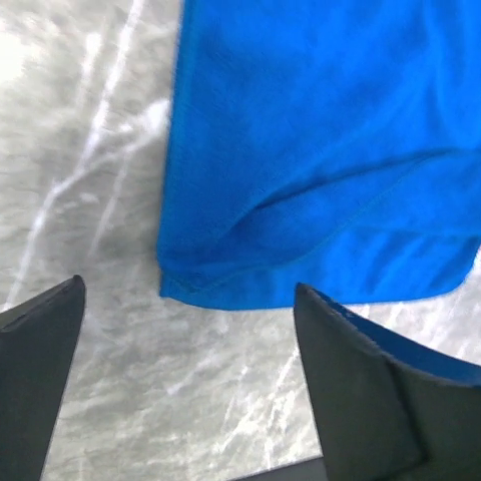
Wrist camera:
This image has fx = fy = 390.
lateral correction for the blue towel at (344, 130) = right
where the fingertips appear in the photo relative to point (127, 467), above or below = above
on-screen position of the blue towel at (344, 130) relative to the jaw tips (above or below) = above
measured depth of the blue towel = 24.0cm
